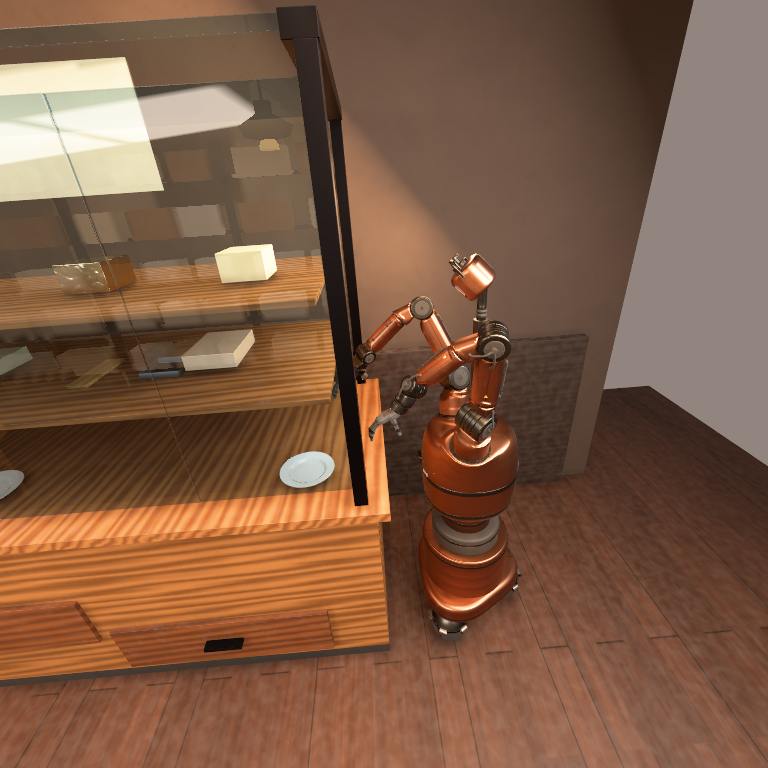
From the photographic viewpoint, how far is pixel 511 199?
1896 mm

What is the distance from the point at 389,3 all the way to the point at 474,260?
4.098 feet

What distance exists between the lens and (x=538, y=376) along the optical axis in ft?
7.54

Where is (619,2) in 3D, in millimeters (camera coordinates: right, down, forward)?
(987, -1599, 1575)

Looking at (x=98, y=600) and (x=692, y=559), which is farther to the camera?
(x=692, y=559)

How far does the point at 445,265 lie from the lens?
2027 millimetres

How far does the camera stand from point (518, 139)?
1.78 m

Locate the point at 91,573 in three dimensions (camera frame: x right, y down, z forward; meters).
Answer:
(-1.117, 0.724, 1.435)

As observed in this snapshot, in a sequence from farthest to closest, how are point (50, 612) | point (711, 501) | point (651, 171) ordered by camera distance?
point (711, 501)
point (651, 171)
point (50, 612)

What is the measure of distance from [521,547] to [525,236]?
177.0 centimetres

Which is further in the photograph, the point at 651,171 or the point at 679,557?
the point at 679,557

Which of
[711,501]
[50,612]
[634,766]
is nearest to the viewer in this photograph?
[634,766]

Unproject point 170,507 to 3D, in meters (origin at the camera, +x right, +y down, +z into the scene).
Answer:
(-0.794, 0.459, 1.397)

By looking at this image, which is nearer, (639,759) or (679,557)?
(639,759)

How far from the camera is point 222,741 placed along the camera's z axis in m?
1.52

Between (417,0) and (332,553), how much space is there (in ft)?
7.39

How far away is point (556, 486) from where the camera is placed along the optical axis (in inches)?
104.73

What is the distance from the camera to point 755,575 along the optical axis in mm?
1994

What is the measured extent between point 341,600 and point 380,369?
1195 mm

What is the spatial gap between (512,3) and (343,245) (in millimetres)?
1193

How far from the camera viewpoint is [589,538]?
7.421 ft

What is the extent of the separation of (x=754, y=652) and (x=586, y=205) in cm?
221.8

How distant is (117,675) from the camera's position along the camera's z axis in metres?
1.75
